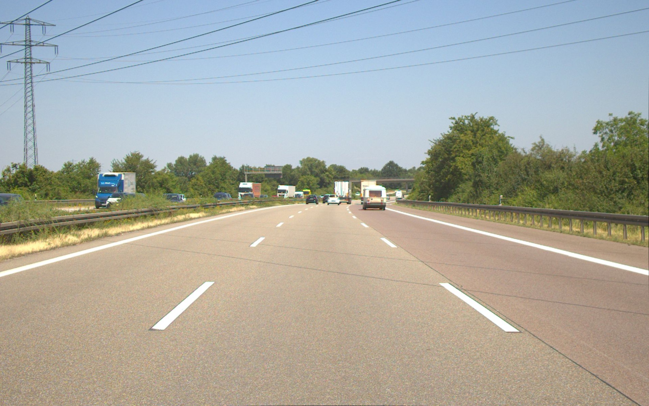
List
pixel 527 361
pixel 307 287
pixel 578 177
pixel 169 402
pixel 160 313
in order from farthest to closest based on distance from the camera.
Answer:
pixel 578 177 > pixel 307 287 > pixel 160 313 > pixel 527 361 > pixel 169 402

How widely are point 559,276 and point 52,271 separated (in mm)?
9239

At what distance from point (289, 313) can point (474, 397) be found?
6.01 m

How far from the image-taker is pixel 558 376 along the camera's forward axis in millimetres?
9639

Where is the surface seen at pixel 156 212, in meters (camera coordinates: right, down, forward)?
(-7.65, 0.61, 53.43)

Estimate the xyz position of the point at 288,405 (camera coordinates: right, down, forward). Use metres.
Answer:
(-0.24, 1.48, 8.36)

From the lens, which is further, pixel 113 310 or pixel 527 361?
pixel 113 310

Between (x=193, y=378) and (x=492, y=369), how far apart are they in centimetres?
255

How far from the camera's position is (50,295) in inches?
655

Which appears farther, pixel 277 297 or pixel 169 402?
pixel 277 297

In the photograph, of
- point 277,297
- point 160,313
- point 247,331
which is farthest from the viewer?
point 277,297

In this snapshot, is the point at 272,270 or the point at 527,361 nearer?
the point at 527,361

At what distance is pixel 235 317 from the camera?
13899mm

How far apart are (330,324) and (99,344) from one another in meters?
2.91

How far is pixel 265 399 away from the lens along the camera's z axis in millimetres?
8403

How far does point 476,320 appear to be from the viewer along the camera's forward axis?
533 inches

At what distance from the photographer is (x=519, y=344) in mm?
11439

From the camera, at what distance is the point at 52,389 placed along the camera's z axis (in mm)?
8726

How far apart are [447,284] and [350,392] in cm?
997

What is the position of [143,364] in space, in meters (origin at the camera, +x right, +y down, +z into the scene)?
(-1.55, 1.42, 10.06)

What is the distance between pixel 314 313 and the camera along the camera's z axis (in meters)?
14.3

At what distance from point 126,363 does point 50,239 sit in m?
22.0

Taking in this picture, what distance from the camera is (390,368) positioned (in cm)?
990
